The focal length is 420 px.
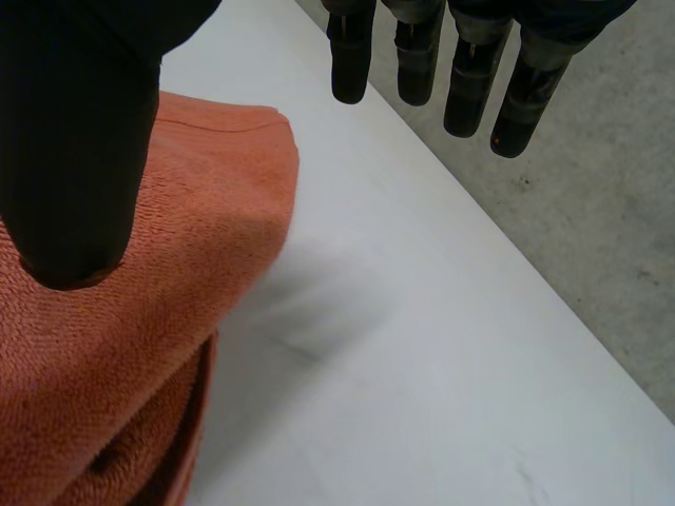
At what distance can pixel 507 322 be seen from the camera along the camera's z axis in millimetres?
465

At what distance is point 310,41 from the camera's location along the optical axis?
0.69m

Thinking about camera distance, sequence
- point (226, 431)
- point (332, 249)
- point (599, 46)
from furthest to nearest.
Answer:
1. point (599, 46)
2. point (332, 249)
3. point (226, 431)

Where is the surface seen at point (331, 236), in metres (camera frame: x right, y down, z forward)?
(-0.002, -0.011, 0.366)

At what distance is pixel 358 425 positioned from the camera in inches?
10.10

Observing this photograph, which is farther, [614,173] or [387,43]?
[387,43]

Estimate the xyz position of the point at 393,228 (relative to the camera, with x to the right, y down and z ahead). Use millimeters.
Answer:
(64, -23, 444)

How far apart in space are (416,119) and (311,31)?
243mm

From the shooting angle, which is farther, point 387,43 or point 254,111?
point 387,43

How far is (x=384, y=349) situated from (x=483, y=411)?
0.10 meters

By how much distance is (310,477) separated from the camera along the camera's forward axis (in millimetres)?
218

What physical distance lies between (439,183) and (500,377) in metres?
0.32

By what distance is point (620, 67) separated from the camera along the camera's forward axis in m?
0.54

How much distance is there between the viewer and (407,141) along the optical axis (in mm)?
658

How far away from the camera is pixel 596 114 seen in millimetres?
562

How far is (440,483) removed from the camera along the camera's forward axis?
26.6 centimetres

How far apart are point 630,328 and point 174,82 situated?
2.184 ft
